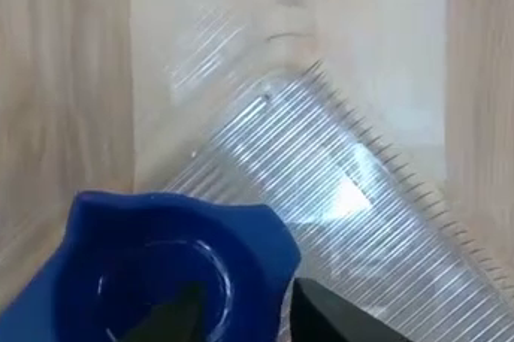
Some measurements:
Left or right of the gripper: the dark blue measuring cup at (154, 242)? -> left
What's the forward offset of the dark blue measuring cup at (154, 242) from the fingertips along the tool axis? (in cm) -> 1.6 cm
